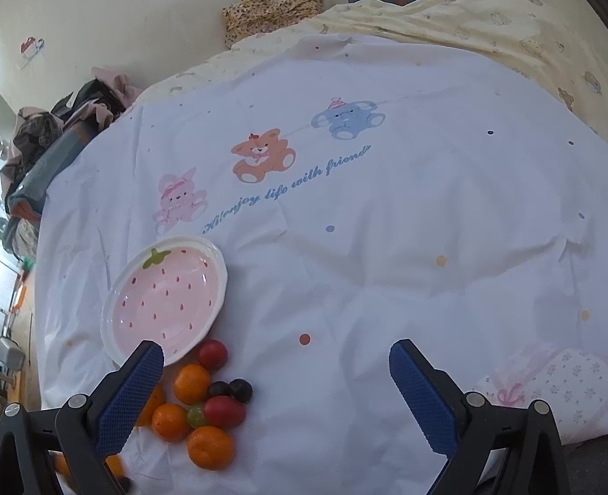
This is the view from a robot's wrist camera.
I'm wondering how far the spot at pixel (342,75) is from the spot at pixel (204,304). Give it in cm. Just the number.
57.0

How far are the spot at pixel (350,358) and the spot at pixel (350,46) from each other in cm? Just the number.
75.6

I want to know how far the spot at pixel (350,358) is from the camera. Give it in cm. Just the number.
22.1

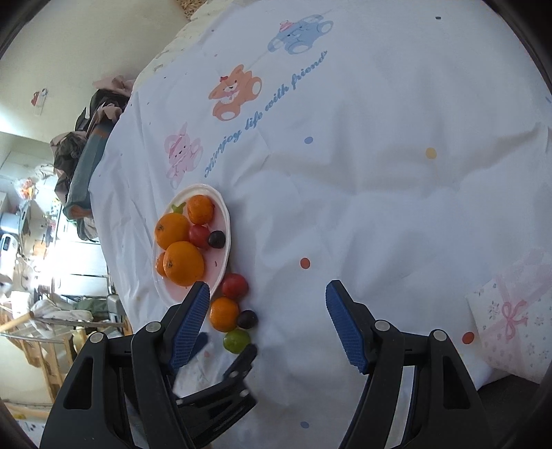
I'm wondering how far the spot at pixel (308,159) is from the spot at pixel (445,264). Give it in cm. Just the number.
17.0

How far are the spot at pixel (128,259) and the spot at pixel (351,349) from each other in cm? Just the number.
51.1

I want to know how far the spot at pixel (324,390) is from the camera. Give it in cm. Just the number.
15.3

